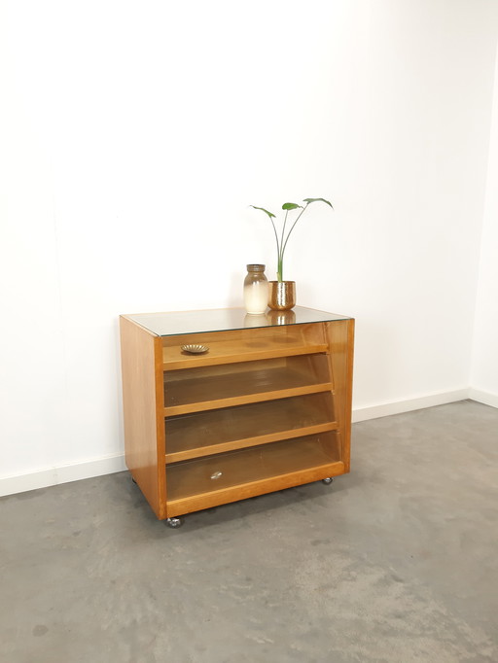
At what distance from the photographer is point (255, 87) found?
8.69 feet

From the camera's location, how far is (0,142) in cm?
214

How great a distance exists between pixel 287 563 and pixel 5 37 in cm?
246

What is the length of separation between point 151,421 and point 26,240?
1.04m

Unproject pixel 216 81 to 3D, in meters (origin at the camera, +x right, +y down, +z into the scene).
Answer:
(-0.17, -1.30, 2.54)

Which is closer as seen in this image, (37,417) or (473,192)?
(37,417)

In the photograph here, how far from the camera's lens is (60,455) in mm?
2449

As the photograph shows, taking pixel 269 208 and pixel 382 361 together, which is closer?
pixel 269 208

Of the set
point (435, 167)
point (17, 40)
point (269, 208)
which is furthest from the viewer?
point (435, 167)

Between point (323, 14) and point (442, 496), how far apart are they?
2687mm

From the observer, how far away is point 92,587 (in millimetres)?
1716

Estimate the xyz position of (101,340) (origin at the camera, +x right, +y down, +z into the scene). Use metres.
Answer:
(-0.75, 0.05, 2.47)

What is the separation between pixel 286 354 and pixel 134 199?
1.08m

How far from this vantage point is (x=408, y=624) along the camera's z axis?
156cm

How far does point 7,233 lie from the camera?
221 centimetres

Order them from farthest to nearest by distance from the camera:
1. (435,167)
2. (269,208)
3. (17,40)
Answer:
(435,167) → (269,208) → (17,40)

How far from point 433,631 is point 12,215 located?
2.31 meters

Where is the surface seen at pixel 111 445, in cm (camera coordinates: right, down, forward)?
(-73, 60, 257)

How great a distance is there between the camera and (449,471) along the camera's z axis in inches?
103

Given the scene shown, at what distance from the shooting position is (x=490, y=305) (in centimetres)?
369

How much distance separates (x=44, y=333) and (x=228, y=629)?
1536 mm

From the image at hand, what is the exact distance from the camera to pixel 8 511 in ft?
7.14
